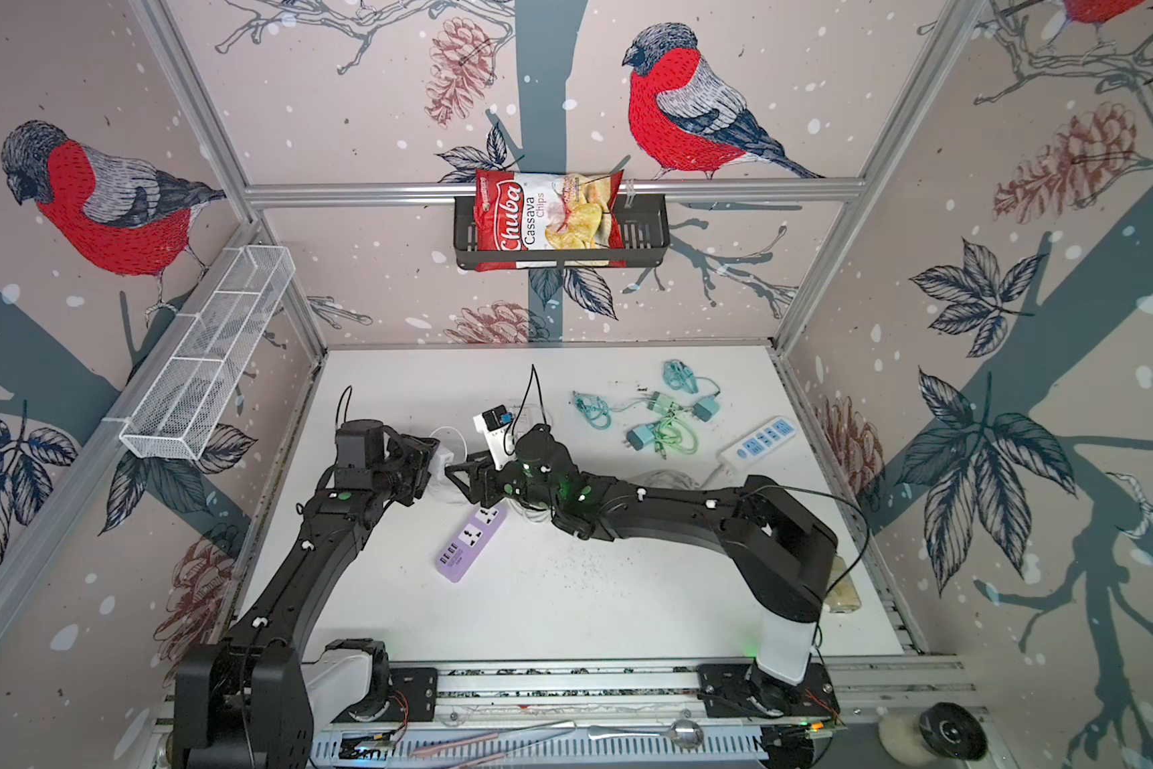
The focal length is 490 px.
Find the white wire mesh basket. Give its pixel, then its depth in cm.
(185, 403), 73.0 cm
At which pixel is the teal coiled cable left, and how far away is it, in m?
(594, 408), 1.108 m
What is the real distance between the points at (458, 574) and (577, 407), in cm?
45.1
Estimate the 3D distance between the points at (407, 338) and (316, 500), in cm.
72.3
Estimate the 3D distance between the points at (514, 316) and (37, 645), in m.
0.989
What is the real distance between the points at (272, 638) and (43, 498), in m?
0.378
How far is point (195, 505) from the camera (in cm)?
83.1
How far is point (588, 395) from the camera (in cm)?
110.9
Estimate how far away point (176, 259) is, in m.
0.808
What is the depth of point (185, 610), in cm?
79.6
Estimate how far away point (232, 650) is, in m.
0.423
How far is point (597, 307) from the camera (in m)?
1.232
